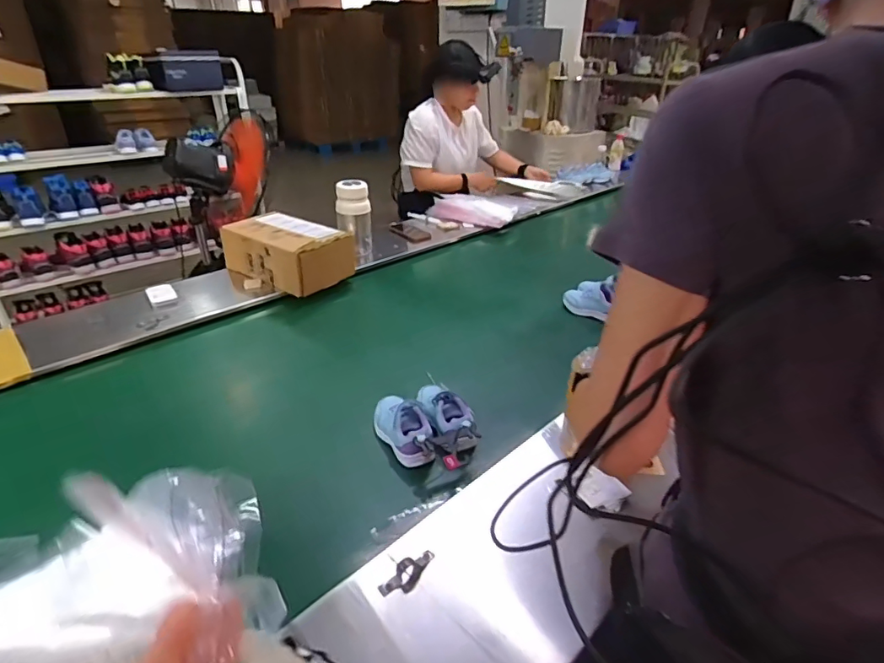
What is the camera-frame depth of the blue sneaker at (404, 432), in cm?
82.7
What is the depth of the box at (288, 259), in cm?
135.8
